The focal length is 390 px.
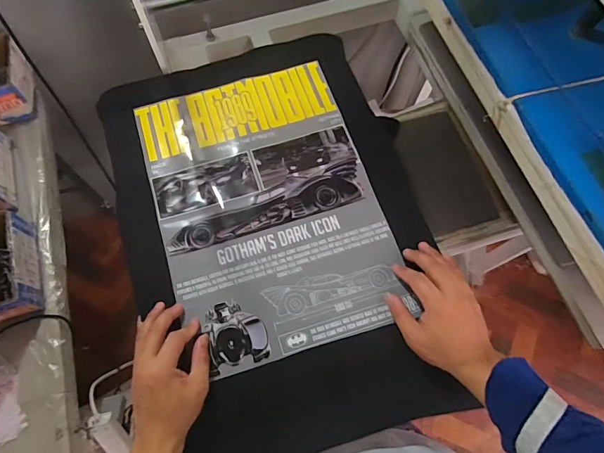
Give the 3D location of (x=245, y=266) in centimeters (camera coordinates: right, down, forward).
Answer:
(-7.7, 5.4, 52.2)

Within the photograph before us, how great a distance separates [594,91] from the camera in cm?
47.8

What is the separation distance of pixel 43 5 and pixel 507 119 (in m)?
0.822

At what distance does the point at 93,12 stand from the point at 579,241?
888 millimetres

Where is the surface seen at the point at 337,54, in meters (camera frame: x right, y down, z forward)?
(0.059, -0.290, 0.664)

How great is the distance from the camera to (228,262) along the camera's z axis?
52.3cm

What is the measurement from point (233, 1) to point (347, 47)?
0.472 metres

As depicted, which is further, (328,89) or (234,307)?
(328,89)

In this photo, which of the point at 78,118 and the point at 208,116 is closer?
the point at 208,116

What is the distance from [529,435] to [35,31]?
99.3 centimetres

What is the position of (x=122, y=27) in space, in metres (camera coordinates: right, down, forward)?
(-0.365, -0.404, 0.769)

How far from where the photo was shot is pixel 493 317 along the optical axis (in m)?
1.493

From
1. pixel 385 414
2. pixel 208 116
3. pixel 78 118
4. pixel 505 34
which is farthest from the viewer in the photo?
pixel 78 118

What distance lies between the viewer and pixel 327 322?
502mm

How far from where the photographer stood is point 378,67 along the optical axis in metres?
1.354

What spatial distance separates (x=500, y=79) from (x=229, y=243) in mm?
401

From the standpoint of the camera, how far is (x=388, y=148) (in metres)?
0.627

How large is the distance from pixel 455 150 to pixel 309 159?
0.293 meters

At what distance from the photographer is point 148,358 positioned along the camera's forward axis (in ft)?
1.405

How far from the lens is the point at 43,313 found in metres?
0.623

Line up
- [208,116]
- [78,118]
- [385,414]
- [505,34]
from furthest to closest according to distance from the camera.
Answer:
[78,118] > [208,116] > [505,34] > [385,414]

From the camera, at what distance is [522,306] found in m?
1.444

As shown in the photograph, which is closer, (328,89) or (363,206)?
(363,206)
